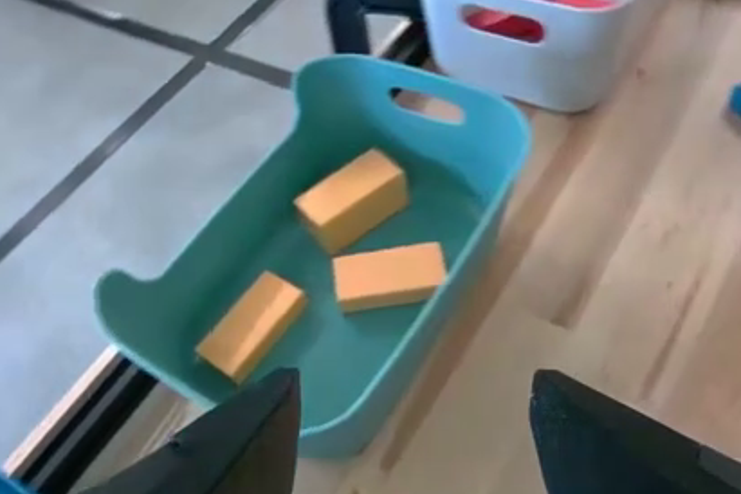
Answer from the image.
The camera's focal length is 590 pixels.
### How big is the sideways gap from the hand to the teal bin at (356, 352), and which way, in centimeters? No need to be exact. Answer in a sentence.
The lateral offset of the teal bin at (356, 352) from the gripper fingertips is 2 cm left.

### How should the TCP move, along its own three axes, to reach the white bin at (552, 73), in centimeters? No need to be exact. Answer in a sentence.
In the end effector's own frame, reaching the white bin at (552, 73) takes a move of 10 cm right, 6 cm up and 30 cm forward.

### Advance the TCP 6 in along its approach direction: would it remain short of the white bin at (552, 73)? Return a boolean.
true

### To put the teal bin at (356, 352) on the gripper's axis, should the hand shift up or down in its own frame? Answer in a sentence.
In the end effector's frame, the vertical direction toward the teal bin at (356, 352) is down.

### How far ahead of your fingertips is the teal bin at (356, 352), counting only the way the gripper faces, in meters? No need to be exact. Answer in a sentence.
Along the tool axis, the teal bin at (356, 352) sits beyond the tool tip by 0.19 m.

